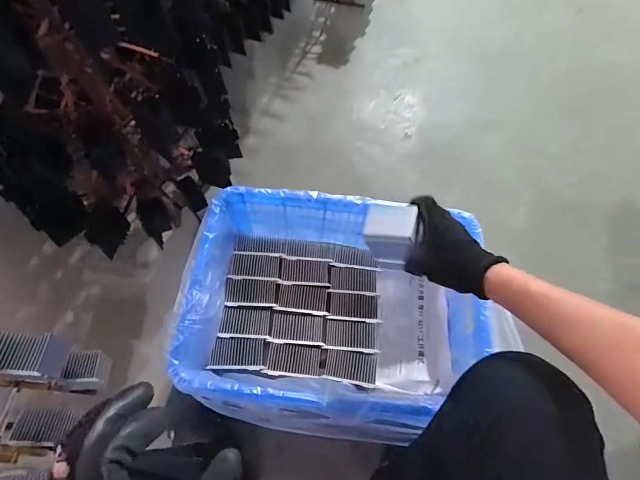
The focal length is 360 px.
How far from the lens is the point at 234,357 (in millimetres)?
639

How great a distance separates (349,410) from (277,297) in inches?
10.45

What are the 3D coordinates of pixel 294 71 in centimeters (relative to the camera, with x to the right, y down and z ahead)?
(-8.5, -55.8, 117.6)

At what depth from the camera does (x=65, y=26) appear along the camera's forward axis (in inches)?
23.11

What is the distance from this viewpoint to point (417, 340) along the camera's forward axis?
0.713 meters

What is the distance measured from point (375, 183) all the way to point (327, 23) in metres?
0.738

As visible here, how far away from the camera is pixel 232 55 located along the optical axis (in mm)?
1067

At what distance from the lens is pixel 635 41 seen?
1.293 metres

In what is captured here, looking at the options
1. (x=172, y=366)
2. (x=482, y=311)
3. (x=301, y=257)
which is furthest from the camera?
(x=301, y=257)

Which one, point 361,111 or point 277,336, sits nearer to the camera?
point 277,336

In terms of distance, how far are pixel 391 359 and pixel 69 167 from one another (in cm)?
75.0

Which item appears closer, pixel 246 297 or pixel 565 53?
pixel 246 297

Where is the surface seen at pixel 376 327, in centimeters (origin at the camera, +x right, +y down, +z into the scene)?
(10.8, 16.8, 68.4)

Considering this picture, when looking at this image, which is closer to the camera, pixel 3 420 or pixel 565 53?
pixel 3 420

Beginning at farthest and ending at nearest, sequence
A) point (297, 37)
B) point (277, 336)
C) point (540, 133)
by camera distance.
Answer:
point (297, 37), point (540, 133), point (277, 336)

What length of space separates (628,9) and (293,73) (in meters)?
1.243

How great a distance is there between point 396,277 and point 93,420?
65.2 cm

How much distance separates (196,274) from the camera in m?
0.575

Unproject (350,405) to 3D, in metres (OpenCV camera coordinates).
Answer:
(0.042, 0.233, 0.502)

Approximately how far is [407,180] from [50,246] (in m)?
0.925

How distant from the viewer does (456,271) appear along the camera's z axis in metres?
0.435

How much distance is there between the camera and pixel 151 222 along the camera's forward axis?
0.710 meters

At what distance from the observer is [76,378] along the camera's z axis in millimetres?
576
